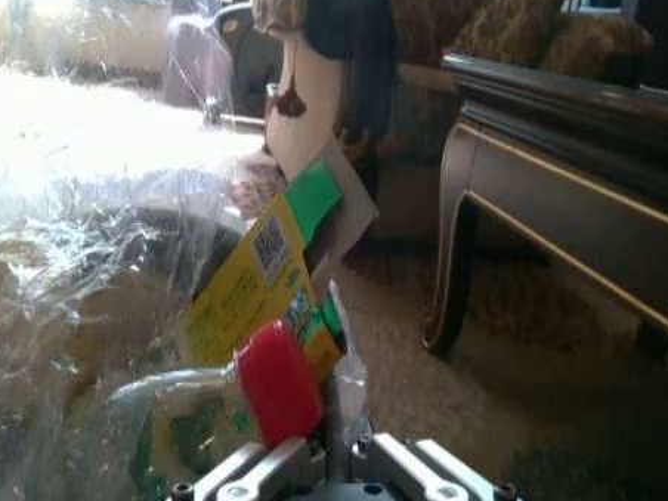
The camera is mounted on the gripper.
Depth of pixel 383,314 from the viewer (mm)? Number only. 1297
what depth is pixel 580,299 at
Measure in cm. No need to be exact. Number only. 162
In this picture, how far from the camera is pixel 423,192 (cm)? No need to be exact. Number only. 161
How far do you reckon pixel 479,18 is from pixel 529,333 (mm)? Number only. 1050
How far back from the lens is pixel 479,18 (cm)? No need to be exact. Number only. 196
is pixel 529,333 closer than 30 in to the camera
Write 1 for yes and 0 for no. 0
